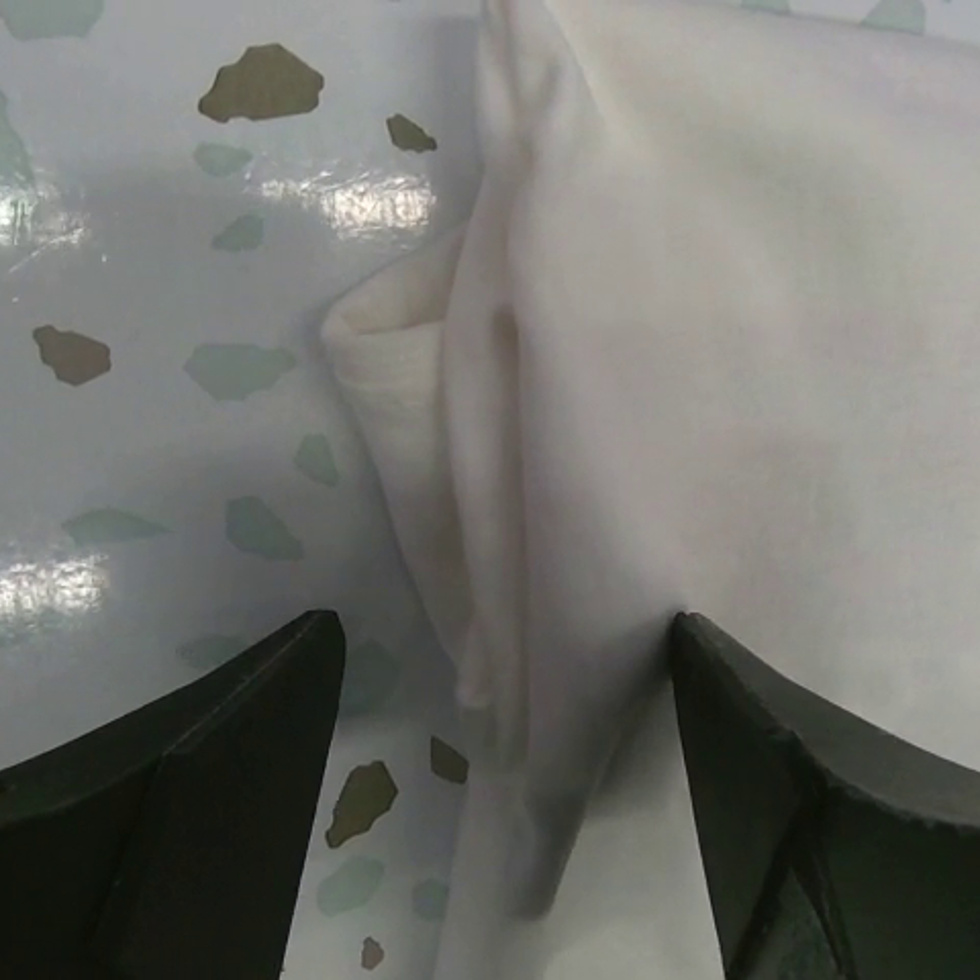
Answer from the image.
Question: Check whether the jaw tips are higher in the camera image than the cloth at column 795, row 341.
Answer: No.

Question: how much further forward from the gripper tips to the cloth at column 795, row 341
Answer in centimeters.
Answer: 4 centimeters from the fingertips.

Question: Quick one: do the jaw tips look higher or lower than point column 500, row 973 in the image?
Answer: In the image, the jaw tips appear higher than point column 500, row 973.

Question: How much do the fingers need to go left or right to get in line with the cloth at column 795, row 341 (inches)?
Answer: 2 inches to the right to line up with the cloth at column 795, row 341.

